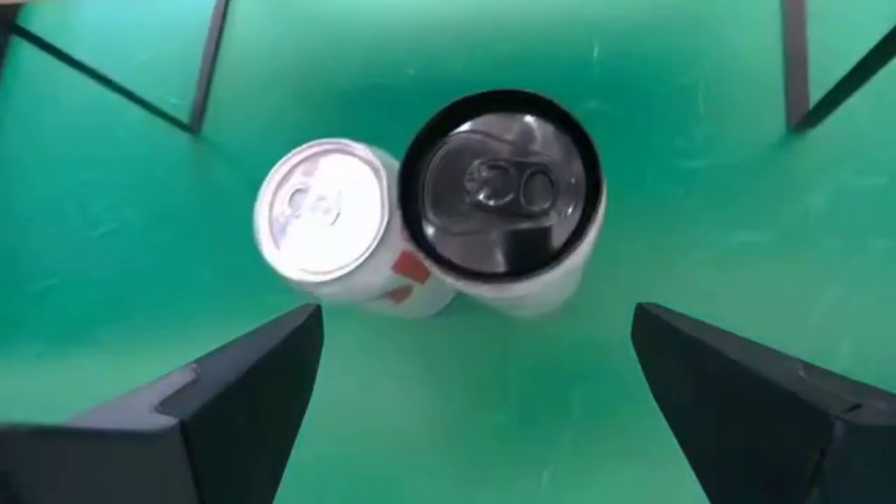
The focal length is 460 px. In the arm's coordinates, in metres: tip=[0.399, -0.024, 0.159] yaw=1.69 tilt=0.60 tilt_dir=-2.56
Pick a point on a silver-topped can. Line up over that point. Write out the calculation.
Silver-topped can: pixel (325, 214)
Spot straight below the gripper: (543, 329)
Offset right in the picture ≈ -0.067 m
Offset up in the picture ≈ 0.041 m
Picture right, in the arm's axes = (cos(yaw), sin(yaw)) = (cos(1.69), sin(1.69)) = (-0.119, 0.993)
Picture up, in the arm's axes = (-sin(yaw), cos(yaw)) = (-0.993, -0.119)
Move = offset right × picture right + offset up × picture up = -0.067 × (-0.119, 0.993) + 0.041 × (-0.993, -0.119) = (-0.033, -0.071) m
Target = tip + move = (0.399, -0.024) + (-0.033, -0.071) = (0.366, -0.095) m
Length of the move = √((-0.033)² + (-0.071)²) = 0.078 m
Already lined up (within 0.02 m)? 0.078 ≥ 0.02, so no
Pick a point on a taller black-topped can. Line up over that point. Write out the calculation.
Taller black-topped can: pixel (503, 178)
Spot straight below the gripper: (543, 329)
Offset right in the picture ≈ 0.003 m
Offset up in the picture ≈ 0.041 m
Picture right, in the arm's axes = (cos(yaw), sin(yaw)) = (cos(1.69), sin(1.69)) = (-0.119, 0.993)
Picture up, in the arm's axes = (-sin(yaw), cos(yaw)) = (-0.993, -0.119)
Move = offset right × picture right + offset up × picture up = 0.003 × (-0.119, 0.993) + 0.041 × (-0.993, -0.119) = (-0.041, -0.002) m
Target = tip + move = (0.399, -0.024) + (-0.041, -0.002) = (0.358, -0.026) m
Length of the move = √((-0.041)² + (-0.002)²) = 0.041 m
Already lined up (within 0.02 m)? 0.041 ≥ 0.02, so no
